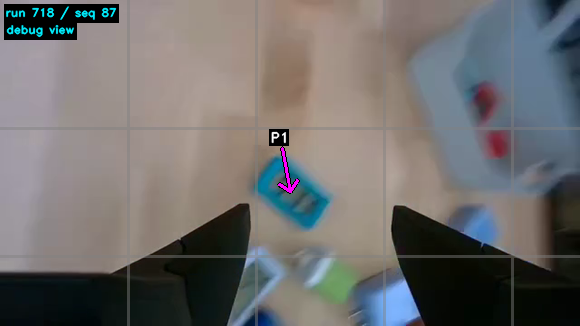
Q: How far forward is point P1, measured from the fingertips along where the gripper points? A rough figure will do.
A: about 14 cm
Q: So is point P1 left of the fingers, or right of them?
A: left
